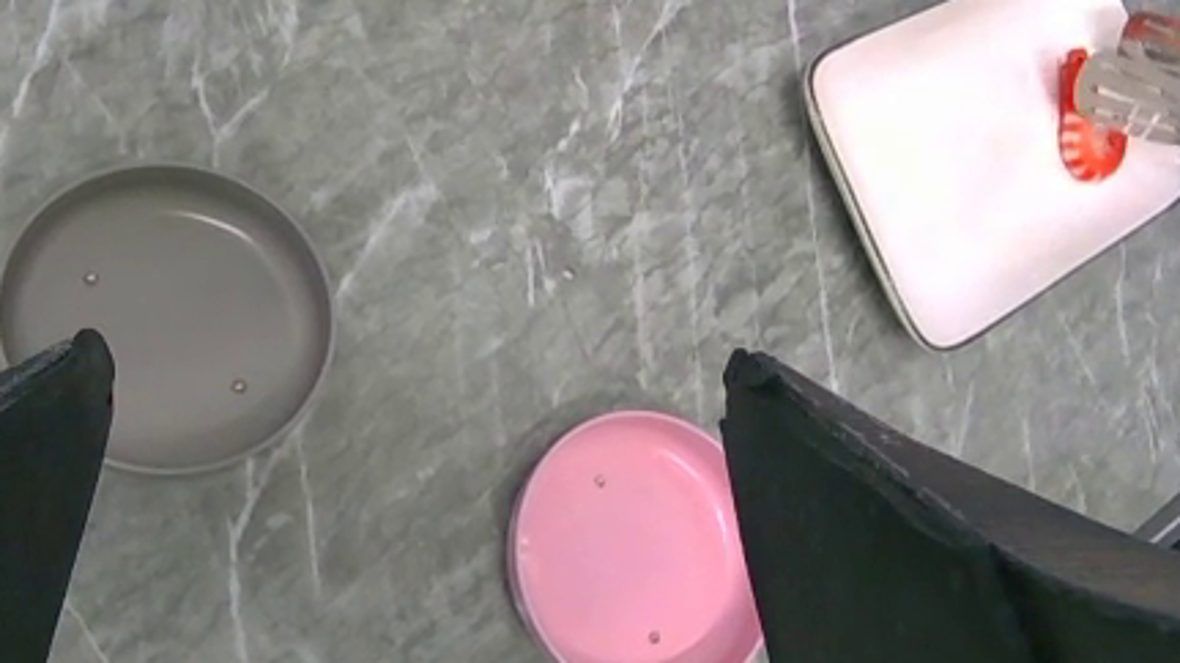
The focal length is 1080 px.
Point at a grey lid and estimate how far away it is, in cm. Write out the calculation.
Location: (182, 264)
Edge pixels: (58, 197), (288, 428)
Span in the image = √((288 - 58)² + (428 - 197)²) = 326 px
True span ≈ 11.3 cm
Distance from the camera = focal length · true span / span in the image = 1080 · 11.3 / 326 = 37.4 cm
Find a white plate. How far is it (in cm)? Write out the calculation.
Location: (932, 110)
Edge pixels: (942, 5), (1059, 277)
Span in the image = √((1059 - 942)² + (277 - 5)²) = 296 px
True span ≈ 15.1 cm
Distance from the camera = focal length · true span / span in the image = 1080 · 15.1 / 296 = 55.1 cm
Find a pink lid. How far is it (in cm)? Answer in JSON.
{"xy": [628, 565], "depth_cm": 43.3}
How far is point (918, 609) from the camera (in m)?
0.086
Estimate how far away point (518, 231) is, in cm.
45.3
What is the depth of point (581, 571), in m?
0.425
